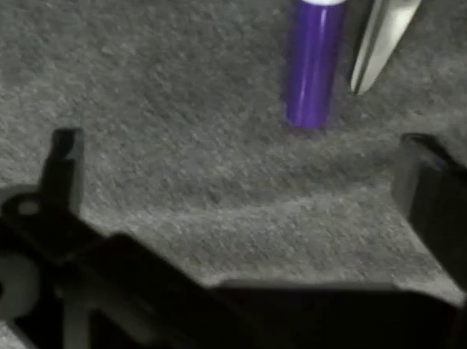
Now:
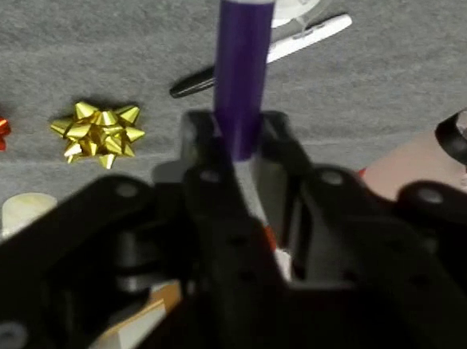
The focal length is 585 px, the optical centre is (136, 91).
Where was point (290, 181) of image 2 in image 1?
on the gripper
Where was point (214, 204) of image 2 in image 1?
on the gripper
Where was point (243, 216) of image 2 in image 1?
on the gripper
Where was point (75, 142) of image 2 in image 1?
out of view
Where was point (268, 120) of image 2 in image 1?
on the gripper
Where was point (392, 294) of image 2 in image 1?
on the gripper
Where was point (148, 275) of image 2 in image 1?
on the gripper
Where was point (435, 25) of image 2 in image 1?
out of view
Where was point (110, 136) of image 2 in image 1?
out of view
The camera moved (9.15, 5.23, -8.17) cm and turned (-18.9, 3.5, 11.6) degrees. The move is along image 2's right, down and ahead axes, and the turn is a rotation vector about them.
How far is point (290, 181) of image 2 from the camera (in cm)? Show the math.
Same point in image 1: it moves with the camera, so can't triangulate
Depth by eye ≈ 13.5 cm
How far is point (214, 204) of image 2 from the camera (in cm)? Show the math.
Same point in image 1: it moves with the camera, so can't triangulate
Depth by eye ≈ 11.7 cm
